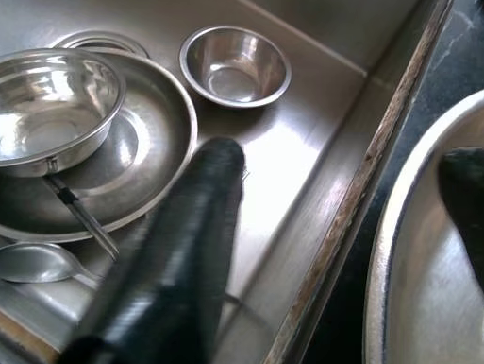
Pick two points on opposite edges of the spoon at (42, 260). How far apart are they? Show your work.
Physical size ≈ 2.8 cm
Edge pixels: (41, 282), (44, 243)
Size in the image = √((44 - 41)² + (282 - 243)²) = 39 px
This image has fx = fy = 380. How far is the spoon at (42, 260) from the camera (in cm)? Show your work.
Distance from the camera = focal length · physical size / size in the image = 380 · 2.8 / 39 = 27.3 cm
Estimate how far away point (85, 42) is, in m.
0.410
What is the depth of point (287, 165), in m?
0.391
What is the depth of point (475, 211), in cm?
8.2
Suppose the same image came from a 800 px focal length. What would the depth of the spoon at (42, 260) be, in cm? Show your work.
Distance from the camera = focal length · physical size / size in the image = 800 · 2.8 / 39 = 57.4 cm
